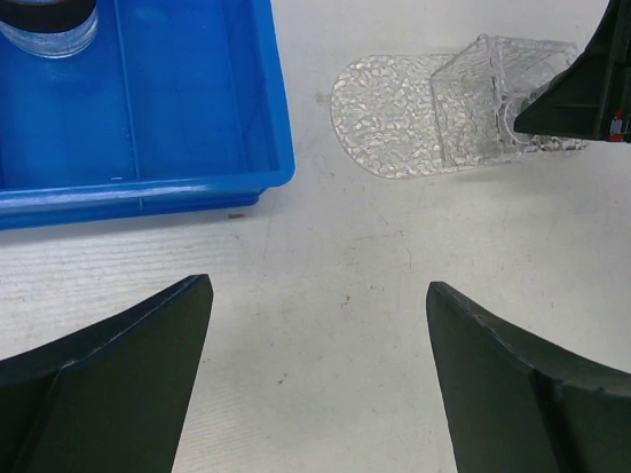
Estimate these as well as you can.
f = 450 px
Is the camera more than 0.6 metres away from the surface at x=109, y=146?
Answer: No
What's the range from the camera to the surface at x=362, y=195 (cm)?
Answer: 39
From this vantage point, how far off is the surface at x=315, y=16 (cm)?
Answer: 40
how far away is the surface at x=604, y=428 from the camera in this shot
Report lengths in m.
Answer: 0.05
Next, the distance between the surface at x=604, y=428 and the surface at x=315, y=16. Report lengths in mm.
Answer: 412
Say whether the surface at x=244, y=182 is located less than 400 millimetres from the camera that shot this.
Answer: Yes
